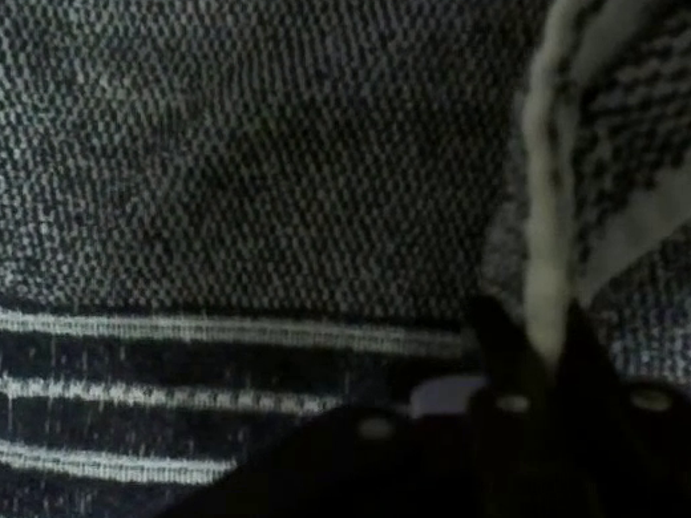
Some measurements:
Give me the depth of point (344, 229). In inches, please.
9.9
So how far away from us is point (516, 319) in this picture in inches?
6.3
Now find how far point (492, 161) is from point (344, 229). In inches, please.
1.6
